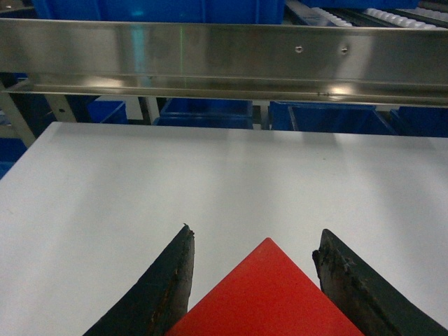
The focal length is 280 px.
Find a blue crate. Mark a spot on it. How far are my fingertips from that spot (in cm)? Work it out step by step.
Where the fingertips would meet: pixel (254, 237), depth ≈ 10.1 cm
Blue crate: pixel (267, 12), depth ≈ 34.9 cm
Forward = object depth − fingertip depth = 34.9 − 10.1 = 24.8 cm
Right of the fingertips ≈ 3.7 cm
Down from the fingertips ≈ -22.7 cm
Distance = √(forward² + right² + down²) = √(24.8² + 3.7² + (-22.7)²) = 33.8 cm
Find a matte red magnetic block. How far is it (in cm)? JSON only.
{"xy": [267, 297], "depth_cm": 6.5}
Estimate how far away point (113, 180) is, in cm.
41.7
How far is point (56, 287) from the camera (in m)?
0.31
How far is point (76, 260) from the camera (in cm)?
32.7
